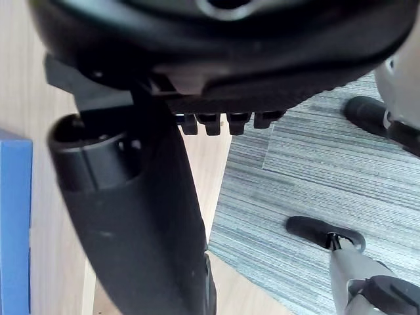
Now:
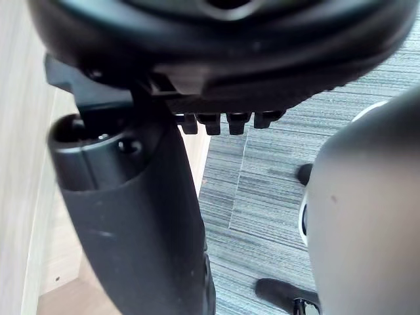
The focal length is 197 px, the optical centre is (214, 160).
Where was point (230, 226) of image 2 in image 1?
[263, 166]
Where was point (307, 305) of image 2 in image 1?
[341, 239]
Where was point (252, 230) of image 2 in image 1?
[286, 170]
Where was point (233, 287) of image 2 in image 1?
[264, 223]
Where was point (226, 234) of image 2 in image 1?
[259, 175]
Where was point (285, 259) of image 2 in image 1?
[320, 198]
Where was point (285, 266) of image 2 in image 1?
[319, 204]
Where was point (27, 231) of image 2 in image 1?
hidden
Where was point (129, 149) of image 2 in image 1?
on the gripper
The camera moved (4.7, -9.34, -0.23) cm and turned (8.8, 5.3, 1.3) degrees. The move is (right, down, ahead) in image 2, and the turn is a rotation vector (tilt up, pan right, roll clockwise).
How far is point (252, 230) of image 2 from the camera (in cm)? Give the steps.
Match in image 1: (286, 170)
Lens distortion: small
Without the rotation = (286, 170) rotated by (-8.8, -5.3, -1.3) degrees = (268, 199)
Parallax in y = 199 - 230 = -31 px
Pixels from centre = 199 - 160 = 39 px
Depth = (focal length · move down - pixels from centre · move ahead) / parallax = (197 · (-9.34) - 39 · (-0.23)) / (-31) = (-1839.98 - (-8.97)) / (-31) = -1831.01 / (-31) = 59.1 cm
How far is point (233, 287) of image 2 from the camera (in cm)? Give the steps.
Match in image 1: (264, 223)
Lens distortion: small
Without the rotation = (264, 223) rotated by (-8.8, -5.3, -1.3) degrees = (249, 256)
Parallax in y = 256 - 287 = -31 px
Pixels from centre = 256 - 160 = 96 px
Depth = (focal length · move down - pixels from centre · move ahead) / parallax = (197 · (-9.34) - 96 · (-0.23)) / (-31) = (-1839.98 - (-22.08)) / (-31) = -1817.9 / (-31) = 58.6 cm
